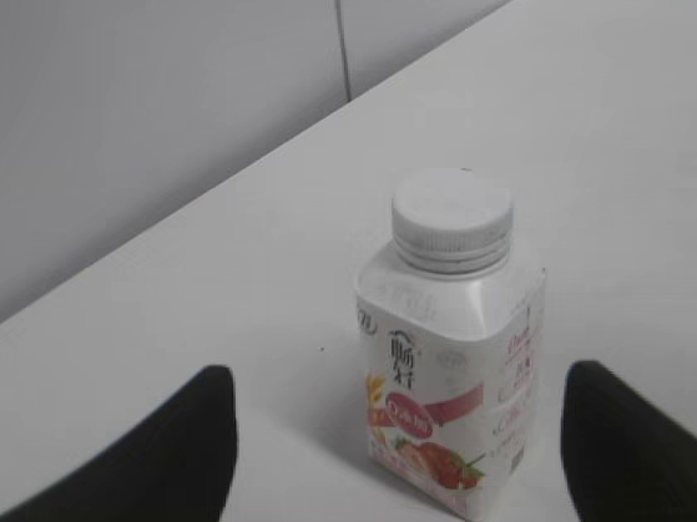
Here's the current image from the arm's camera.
(1) How far left/right must the TCP travel to sit in line with the bottle @ (454,386)? (in mm)
Solution: Right by 19 mm.
(2) How far does the hand need to go straight ahead to be even with the bottle @ (454,386)? (in mm)
Solution: Roughly 66 mm.
